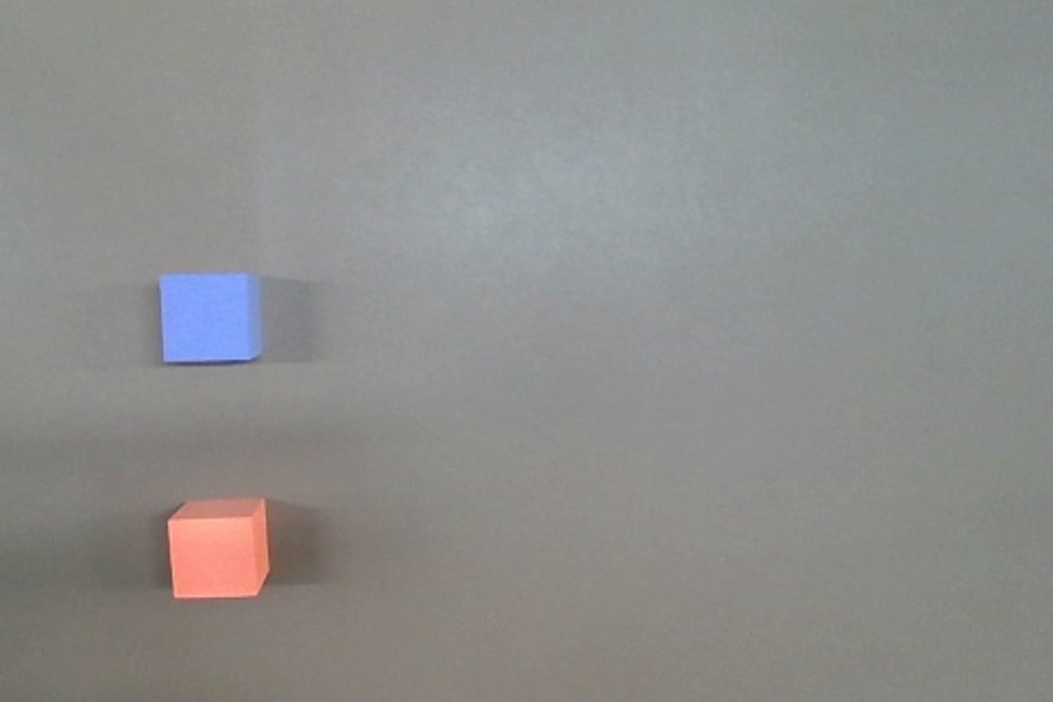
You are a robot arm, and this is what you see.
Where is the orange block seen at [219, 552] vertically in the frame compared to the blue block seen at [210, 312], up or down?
down

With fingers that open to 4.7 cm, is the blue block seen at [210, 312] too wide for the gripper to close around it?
yep

